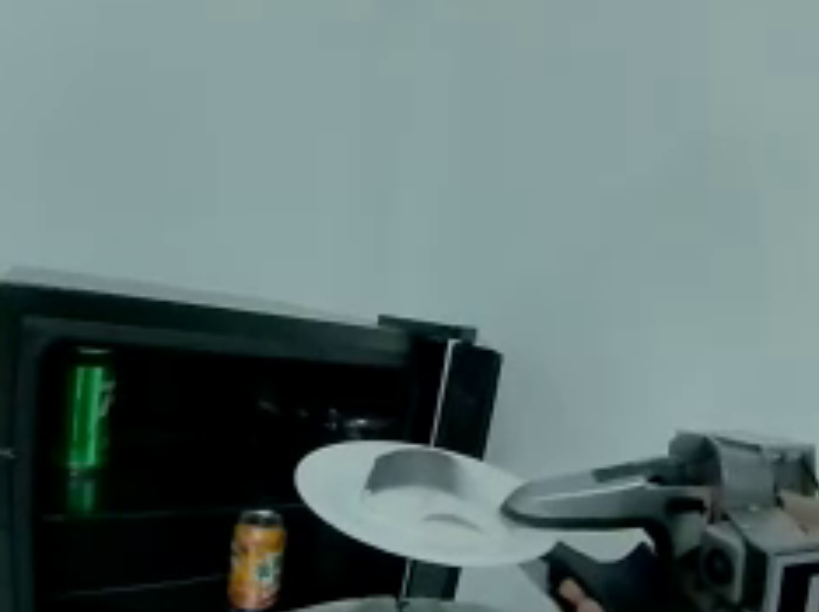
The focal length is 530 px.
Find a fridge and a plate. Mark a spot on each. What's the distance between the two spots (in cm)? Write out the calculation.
Fridge: at (8, 477), depth ≈ 29.1 cm
Plate: at (411, 491), depth ≈ 29.2 cm
Offset in the image plane ≈ 25.3 cm
Depth offset = 29.2 − 29.1 = 0.1 cm
Straight-line distance = √(offset in the image plane² + depth offset²) = √(25.3² + 0.1²) = 25.3 cm
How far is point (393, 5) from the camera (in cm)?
85.6
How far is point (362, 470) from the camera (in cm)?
29.9
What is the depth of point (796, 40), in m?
0.571
